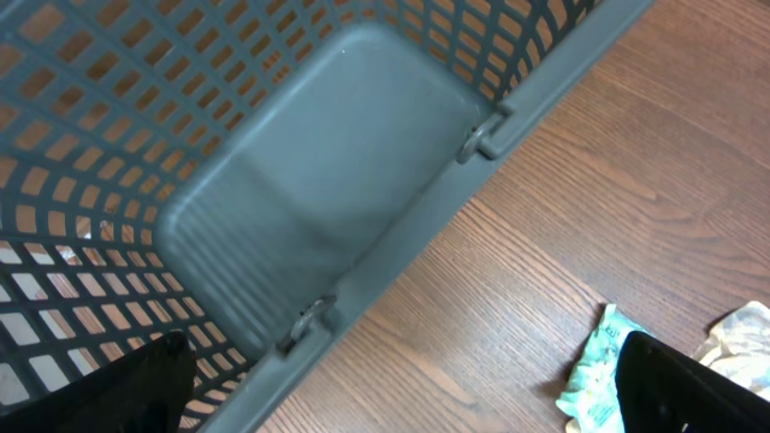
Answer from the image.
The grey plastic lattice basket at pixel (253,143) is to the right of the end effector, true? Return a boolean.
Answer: False
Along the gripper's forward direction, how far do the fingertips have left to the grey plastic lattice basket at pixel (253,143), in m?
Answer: Still 0.371 m.
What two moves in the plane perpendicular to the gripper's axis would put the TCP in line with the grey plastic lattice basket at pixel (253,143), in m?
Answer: It's 0.155 m to the left and 0.049 m down.
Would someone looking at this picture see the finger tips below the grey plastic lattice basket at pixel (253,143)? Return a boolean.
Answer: True.
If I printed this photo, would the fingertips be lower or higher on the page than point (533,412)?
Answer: In the photo, the fingertips appear higher than point (533,412).
